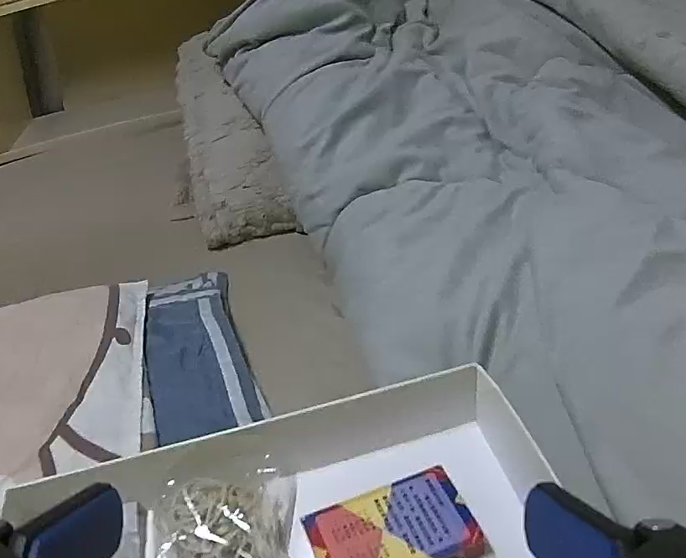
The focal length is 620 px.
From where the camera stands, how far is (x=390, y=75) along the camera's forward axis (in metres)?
0.63

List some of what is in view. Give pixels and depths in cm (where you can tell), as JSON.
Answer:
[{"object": "card box", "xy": [392, 533], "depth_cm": 31.3}, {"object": "rubber band bag", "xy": [224, 550]}]

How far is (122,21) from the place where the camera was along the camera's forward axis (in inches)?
45.57

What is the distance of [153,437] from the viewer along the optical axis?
0.43m

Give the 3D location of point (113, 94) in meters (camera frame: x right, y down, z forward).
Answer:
(-0.481, -0.399, 1.222)

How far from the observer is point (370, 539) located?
1.021ft

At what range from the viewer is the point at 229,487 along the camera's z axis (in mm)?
345

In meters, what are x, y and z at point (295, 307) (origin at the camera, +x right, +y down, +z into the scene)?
(-0.046, 0.028, 0.609)

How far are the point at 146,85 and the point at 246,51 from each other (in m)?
0.61

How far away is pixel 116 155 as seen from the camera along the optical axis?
3.133 feet

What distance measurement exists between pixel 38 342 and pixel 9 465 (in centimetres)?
14.4

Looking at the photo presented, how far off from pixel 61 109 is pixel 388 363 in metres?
1.08

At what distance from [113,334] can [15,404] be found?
0.11 meters

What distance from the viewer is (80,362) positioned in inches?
19.61

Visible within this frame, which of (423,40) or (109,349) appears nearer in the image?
(109,349)

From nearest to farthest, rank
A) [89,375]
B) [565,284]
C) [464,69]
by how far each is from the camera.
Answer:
1. [565,284]
2. [89,375]
3. [464,69]

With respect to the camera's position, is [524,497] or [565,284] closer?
[524,497]

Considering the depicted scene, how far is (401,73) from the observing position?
0.63 metres
